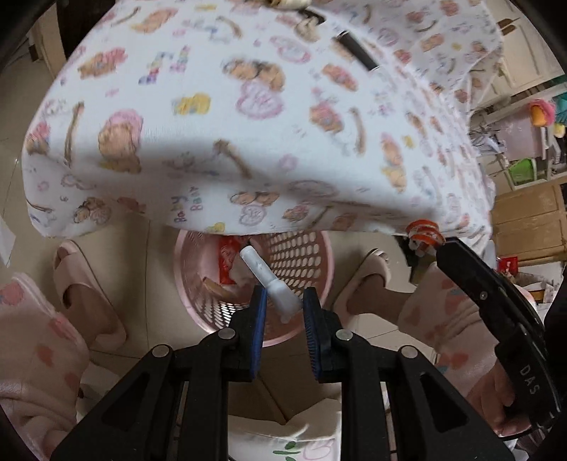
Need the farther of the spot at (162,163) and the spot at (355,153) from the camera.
the spot at (355,153)

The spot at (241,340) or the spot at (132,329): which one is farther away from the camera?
the spot at (132,329)

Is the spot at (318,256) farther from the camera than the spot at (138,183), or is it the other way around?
the spot at (318,256)

